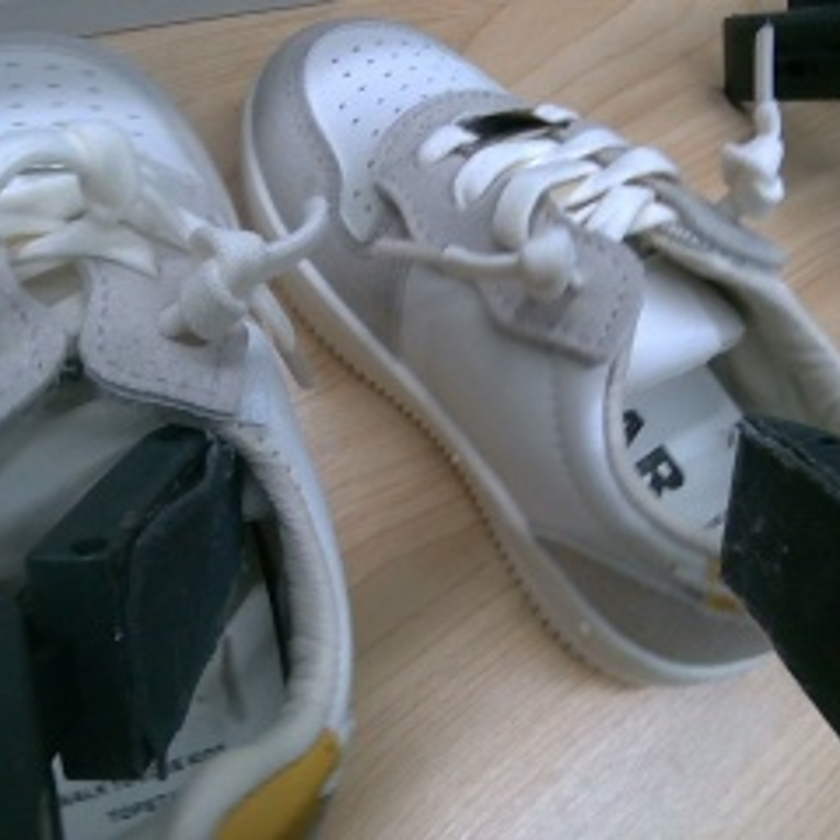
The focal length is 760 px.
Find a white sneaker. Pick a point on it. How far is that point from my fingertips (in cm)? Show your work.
Where the fingertips would meet: pixel (478, 471), depth ~ 11.4 cm
White sneaker: pixel (565, 309), depth ~ 11.4 cm
Forward = object depth - fingertip depth = 11.4 - 11.4 = 0.0 cm
Right of the fingertips ~ 1.3 cm
Down from the fingertips ~ -2.4 cm
Total distance = sqrt(forward**2 + right**2 + down**2) = sqrt(0.0**2 + 1.3**2 + (-2.4)**2) = 2.7 cm
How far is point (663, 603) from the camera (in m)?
0.128
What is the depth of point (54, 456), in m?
0.090
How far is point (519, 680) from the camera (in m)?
0.153
